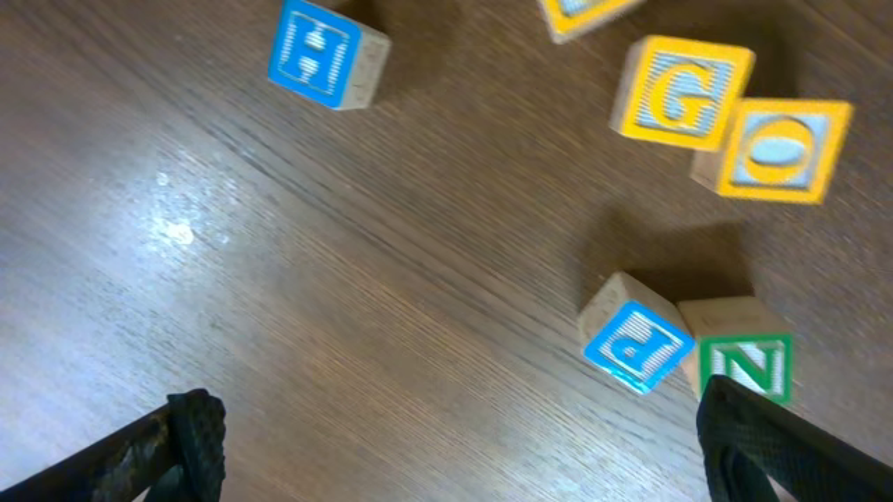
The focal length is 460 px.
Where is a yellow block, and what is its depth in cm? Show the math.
Pixel: (687, 75)
Edge pixels: (673, 144), (691, 41)
Size in the image = √((691 − 673)² + (144 − 41)²) = 105 px
Physical size ≈ 3.0 cm
Depth = focal length × physical size ÷ size in the image = 460 × 3.0 ÷ 105 = 13.1 cm
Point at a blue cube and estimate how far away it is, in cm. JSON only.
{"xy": [329, 50], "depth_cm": 16.2}
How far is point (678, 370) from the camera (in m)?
0.202
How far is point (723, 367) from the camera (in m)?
0.165
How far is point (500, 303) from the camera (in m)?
0.211
